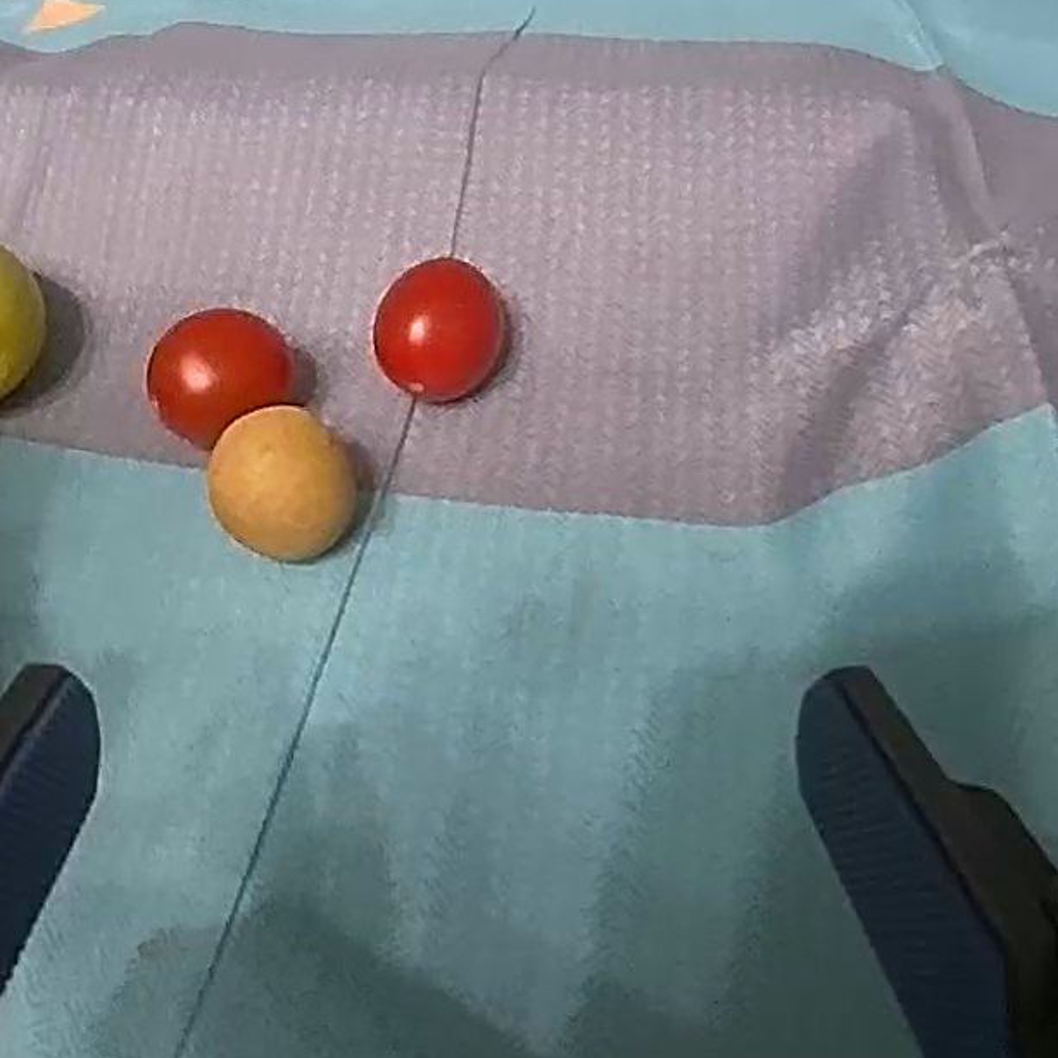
If this photo were rotated 180 degrees, would the tan fruit located at (280,484) end up right of centre? Yes.
From the viewpoint of someone looking out from the camera, is the tan fruit located at (280,484) on their left or right? Left.
